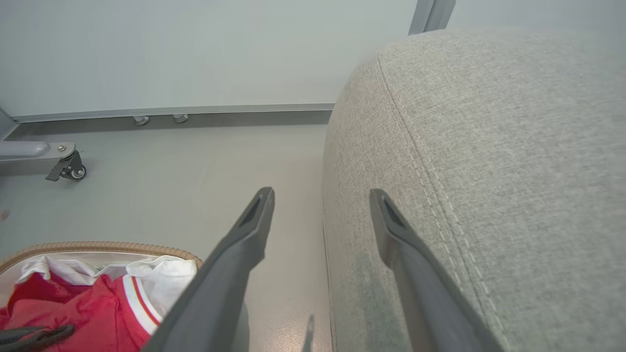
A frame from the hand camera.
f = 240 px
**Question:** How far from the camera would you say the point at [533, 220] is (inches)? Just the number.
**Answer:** 4.1

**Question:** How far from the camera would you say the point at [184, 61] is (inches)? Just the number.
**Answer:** 19.5

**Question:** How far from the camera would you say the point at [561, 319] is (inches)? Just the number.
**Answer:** 3.3

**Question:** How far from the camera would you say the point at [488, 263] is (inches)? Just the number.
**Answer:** 4.1

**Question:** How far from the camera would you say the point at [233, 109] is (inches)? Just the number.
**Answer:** 23.5

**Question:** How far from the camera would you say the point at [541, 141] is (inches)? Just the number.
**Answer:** 4.9

